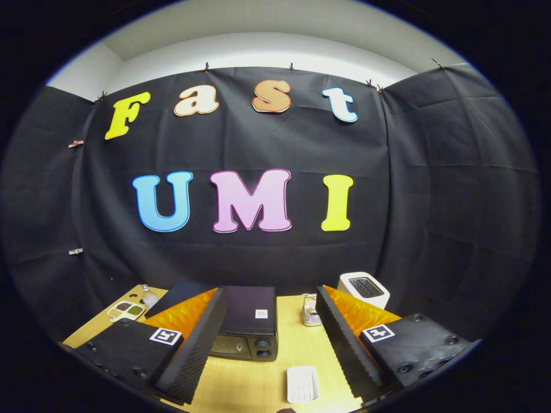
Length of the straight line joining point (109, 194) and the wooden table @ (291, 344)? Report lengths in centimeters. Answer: The distance from point (109, 194) to the wooden table @ (291, 344) is 117.5cm.
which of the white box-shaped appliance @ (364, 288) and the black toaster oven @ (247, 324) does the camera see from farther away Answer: Between the white box-shaped appliance @ (364, 288) and the black toaster oven @ (247, 324), the one lying at greater depth is the white box-shaped appliance.
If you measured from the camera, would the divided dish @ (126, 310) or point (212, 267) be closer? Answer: The divided dish @ (126, 310) and point (212, 267) differ in depth, and the closer of them is the divided dish @ (126, 310).
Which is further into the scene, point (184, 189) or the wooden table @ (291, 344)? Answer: For point (184, 189) versus the wooden table @ (291, 344), the deeper object is point (184, 189).
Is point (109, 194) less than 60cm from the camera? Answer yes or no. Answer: No
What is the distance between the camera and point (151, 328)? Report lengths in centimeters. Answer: From the lens, point (151, 328) is about 5.9cm away.
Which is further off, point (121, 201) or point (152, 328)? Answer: Of the two, point (121, 201) and point (152, 328), the farther is point (121, 201).
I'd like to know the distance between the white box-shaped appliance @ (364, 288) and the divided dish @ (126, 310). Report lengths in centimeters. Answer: The distance separating the white box-shaped appliance @ (364, 288) and the divided dish @ (126, 310) is roughly 90.7cm.
